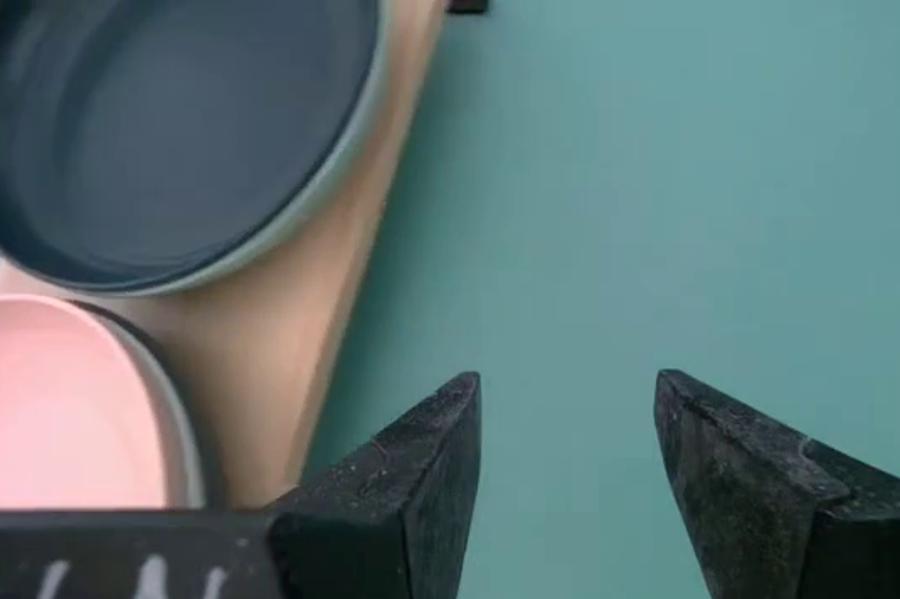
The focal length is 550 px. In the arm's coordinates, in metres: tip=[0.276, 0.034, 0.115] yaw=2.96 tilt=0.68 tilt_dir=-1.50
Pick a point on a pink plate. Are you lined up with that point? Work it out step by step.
Pink plate: at (71, 443)
Where the gripper would land if lowered vertically: (608, 442)
Error right in the image ≈ -0.224 m
Error up in the image ≈ 0.000 m
Image right, in the arm's axes = (cos(yaw), sin(yaw)) = (cos(2.96), sin(2.96)) = (-0.984, 0.181)
Image up, in the arm's axes = (-sin(yaw), cos(yaw)) = (-0.181, -0.984)
Move = error right × image right + error up × image up = -0.224 × (-0.984, 0.181) + 0.000 × (-0.181, -0.984) = (0.220, -0.041) m
Target = tip + move = (0.276, 0.034) + (0.220, -0.041) = (0.496, -0.007) m
Length of the move = √(0.220² + (-0.041)²) = 0.224 m
Lined up (within 0.02 m)? 0.224 ≥ 0.02, so no
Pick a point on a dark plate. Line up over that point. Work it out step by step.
Dark plate: at (169, 106)
Where the gripper would land if lowered vertically: (608, 442)
Error right in the image ≈ -0.183 m
Error up in the image ≈ 0.143 m
Image right, in the arm's axes = (cos(yaw), sin(yaw)) = (cos(2.96), sin(2.96)) = (-0.984, 0.181)
Image up, in the arm's axes = (-sin(yaw), cos(yaw)) = (-0.181, -0.984)
Move = error right × image right + error up × image up = -0.183 × (-0.984, 0.181) + 0.143 × (-0.181, -0.984) = (0.154, -0.174) m
Target = tip + move = (0.276, 0.034) + (0.154, -0.174) = (0.430, -0.140) m
Length of the move = √(0.154² + (-0.174)²) = 0.232 m
Lined up before moving (within 0.02 m)? 0.232 ≥ 0.02, so no
